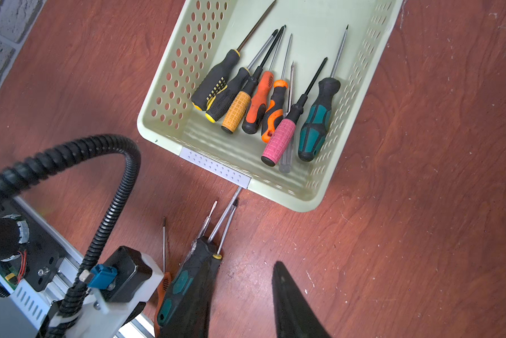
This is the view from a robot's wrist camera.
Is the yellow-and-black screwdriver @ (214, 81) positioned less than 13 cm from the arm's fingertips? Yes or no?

no

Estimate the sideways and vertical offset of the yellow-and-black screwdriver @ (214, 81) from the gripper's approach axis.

3.6 cm to the left / 6.5 cm up

